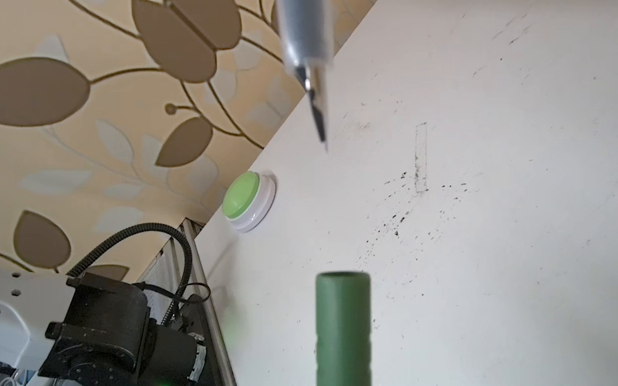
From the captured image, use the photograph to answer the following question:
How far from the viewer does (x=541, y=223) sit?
0.723 feet

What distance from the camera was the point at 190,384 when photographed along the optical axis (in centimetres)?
36.9

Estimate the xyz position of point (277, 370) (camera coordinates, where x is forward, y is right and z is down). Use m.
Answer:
(0.318, -0.029, 0.161)

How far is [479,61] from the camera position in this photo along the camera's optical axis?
347mm

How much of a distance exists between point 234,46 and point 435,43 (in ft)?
1.103

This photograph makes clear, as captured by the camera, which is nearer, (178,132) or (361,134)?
(361,134)

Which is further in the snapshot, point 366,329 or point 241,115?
point 241,115

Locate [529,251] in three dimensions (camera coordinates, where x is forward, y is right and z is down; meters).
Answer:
(0.216, 0.152, 0.037)

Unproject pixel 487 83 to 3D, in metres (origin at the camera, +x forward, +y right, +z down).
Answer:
(0.323, 0.174, -0.098)

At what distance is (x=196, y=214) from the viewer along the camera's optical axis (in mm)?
676

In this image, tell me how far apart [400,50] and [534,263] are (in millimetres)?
336

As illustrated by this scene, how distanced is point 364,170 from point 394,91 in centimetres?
10.8

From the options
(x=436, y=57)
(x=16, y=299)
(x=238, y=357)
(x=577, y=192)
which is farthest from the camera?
(x=436, y=57)

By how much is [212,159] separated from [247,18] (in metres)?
0.230

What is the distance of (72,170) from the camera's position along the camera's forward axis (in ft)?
1.886

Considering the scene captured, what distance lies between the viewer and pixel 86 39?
0.529 metres

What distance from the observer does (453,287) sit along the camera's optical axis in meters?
0.240

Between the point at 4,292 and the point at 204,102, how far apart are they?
39.7 centimetres

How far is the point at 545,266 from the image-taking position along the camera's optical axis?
0.204 m

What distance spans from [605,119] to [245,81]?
0.527 metres

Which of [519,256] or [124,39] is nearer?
[519,256]

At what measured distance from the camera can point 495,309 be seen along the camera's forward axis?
0.695 feet

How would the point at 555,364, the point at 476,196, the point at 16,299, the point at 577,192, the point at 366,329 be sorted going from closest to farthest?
the point at 366,329, the point at 555,364, the point at 577,192, the point at 476,196, the point at 16,299
